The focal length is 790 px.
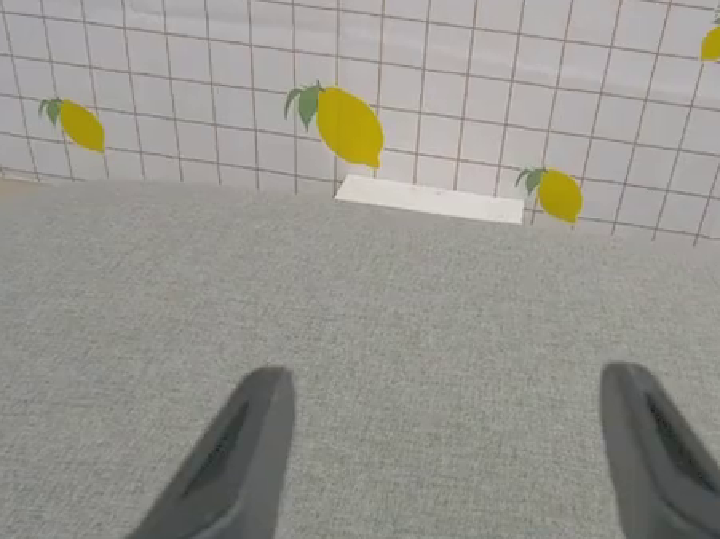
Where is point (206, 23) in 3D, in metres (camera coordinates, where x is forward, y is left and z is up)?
(0.921, 0.172, 0.280)

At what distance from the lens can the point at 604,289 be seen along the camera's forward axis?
363mm

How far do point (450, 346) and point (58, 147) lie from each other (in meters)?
0.88

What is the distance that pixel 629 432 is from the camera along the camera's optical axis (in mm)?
94

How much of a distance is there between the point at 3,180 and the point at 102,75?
0.24 meters

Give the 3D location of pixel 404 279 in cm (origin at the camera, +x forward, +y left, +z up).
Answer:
(36.4, -2.1, -0.5)

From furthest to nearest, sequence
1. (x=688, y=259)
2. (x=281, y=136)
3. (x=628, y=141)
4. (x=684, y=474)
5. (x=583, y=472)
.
(x=281, y=136) > (x=628, y=141) > (x=688, y=259) > (x=583, y=472) > (x=684, y=474)

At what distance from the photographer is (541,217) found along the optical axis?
945 mm

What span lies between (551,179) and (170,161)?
483 mm

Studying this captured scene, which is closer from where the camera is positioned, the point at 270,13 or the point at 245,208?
the point at 245,208

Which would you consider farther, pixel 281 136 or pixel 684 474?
pixel 281 136

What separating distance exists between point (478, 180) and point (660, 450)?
2.858ft

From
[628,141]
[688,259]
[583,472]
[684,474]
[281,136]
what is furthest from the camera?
[281,136]

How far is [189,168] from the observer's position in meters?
1.02

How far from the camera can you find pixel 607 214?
925 mm

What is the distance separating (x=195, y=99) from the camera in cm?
97.4

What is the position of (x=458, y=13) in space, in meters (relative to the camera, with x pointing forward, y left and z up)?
(0.852, -0.108, 0.276)

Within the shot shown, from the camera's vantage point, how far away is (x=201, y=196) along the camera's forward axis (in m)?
0.45

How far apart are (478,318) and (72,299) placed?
0.18 m

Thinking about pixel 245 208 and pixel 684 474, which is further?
pixel 245 208

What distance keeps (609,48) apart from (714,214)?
0.779 feet

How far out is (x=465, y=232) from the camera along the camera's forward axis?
16.04 inches

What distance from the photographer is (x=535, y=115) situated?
0.89 metres
